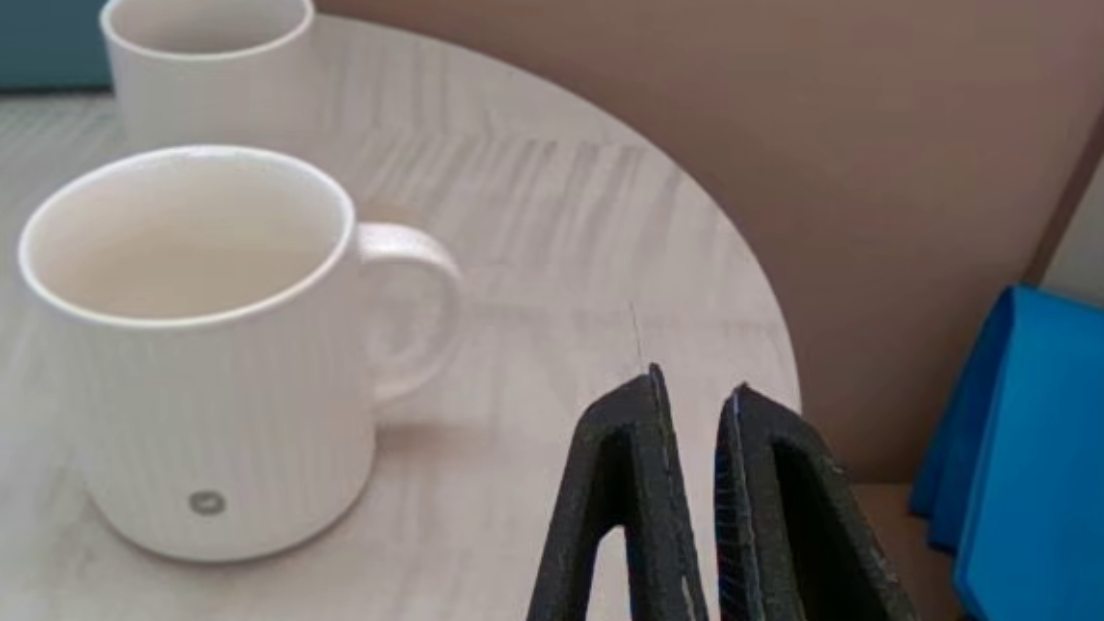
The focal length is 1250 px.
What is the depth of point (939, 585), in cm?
82.6
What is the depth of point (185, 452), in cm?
35.0
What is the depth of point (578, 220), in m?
0.551
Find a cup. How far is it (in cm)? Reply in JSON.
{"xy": [220, 348], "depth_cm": 32.7}
